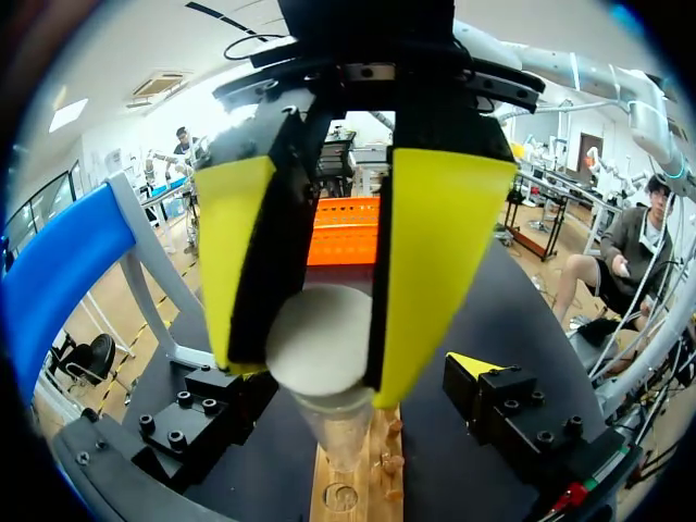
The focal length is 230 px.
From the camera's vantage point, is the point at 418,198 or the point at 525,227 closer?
the point at 418,198

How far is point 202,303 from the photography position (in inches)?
14.79

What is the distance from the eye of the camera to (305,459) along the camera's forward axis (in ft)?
0.57

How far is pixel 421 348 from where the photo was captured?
62mm

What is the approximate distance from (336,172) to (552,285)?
7.906 feet

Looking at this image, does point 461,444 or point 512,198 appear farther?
point 512,198

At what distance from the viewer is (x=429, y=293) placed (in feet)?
0.20

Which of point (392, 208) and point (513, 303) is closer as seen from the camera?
point (392, 208)

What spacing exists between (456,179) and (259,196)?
0.194 feet

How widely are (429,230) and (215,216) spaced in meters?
0.07

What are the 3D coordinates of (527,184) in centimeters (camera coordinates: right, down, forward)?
(306.4, -159.3, 312.6)

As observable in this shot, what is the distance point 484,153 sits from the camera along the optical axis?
0.06m

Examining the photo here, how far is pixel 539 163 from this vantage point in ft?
9.55

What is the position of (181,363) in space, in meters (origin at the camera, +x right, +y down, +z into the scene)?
(-0.267, 0.138, 0.250)

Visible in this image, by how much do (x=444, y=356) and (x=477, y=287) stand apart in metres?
0.17

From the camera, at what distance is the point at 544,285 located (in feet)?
4.84

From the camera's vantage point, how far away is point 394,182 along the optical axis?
0.204ft
